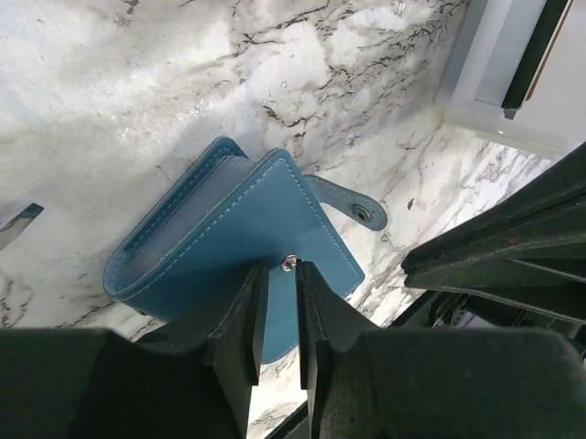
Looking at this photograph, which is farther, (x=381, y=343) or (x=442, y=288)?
(x=442, y=288)

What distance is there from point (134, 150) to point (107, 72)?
2.5cm

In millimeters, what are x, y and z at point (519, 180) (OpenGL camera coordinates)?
(296, 57, -471)

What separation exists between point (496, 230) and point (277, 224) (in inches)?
3.15

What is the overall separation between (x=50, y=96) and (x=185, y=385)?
8.8cm

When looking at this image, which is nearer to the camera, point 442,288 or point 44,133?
point 44,133

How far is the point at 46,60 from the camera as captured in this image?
0.094 m

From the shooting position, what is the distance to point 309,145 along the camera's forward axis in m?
0.175

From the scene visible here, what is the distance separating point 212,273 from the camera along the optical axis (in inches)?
5.20

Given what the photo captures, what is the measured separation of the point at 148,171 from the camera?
0.126 metres

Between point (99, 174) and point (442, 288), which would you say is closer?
point (99, 174)

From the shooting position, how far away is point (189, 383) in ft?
0.209

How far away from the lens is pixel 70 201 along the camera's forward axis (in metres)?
0.112

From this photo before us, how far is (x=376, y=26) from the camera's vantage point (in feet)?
0.568

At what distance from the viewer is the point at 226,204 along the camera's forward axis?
0.402 feet

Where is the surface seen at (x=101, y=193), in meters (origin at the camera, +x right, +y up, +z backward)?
(-0.065, 0.010, -0.118)

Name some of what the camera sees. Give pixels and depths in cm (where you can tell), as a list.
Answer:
- little metal stud (290, 263)
- shallow white tray (476, 82): 19.6 cm

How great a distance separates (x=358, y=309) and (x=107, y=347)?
6.4 centimetres
